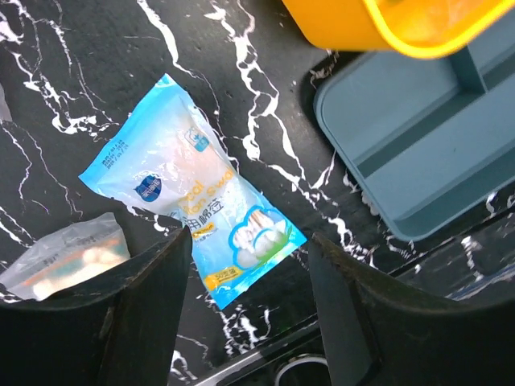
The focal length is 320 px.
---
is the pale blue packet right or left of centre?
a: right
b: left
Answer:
b: left
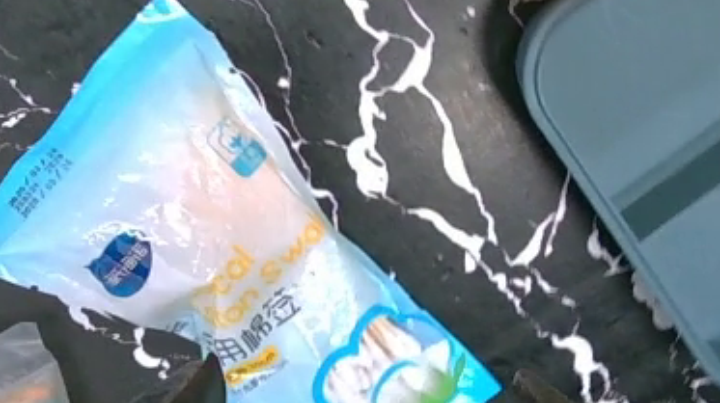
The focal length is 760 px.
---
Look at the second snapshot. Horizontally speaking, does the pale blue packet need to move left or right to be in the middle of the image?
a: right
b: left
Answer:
a: right
